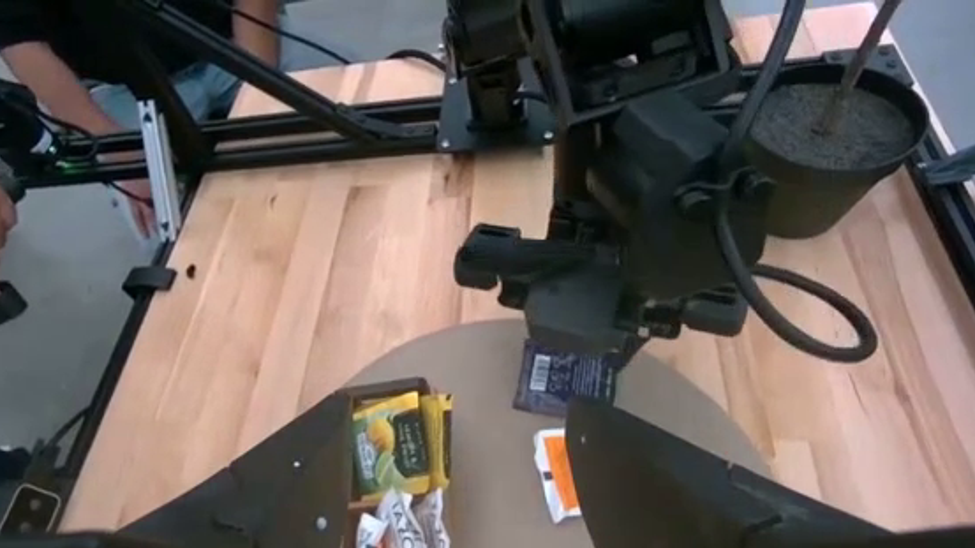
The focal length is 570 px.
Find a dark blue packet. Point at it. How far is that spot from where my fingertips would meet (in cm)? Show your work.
Where the fingertips would meet: at (467, 417), depth ≈ 10.9 cm
Dark blue packet: at (561, 376), depth ≈ 45.7 cm
Forward = object depth − fingertip depth = 45.7 − 10.9 = 34.8 cm
Right of the fingertips ≈ 10.9 cm
Down from the fingertips ≈ 2.6 cm
Straight-line distance = √(forward² + right² + down²) = √(34.8² + 10.9² + 2.6²) = 36.6 cm
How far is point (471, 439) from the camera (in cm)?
45.0
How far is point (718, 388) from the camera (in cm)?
43.1
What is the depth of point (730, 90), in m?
0.264
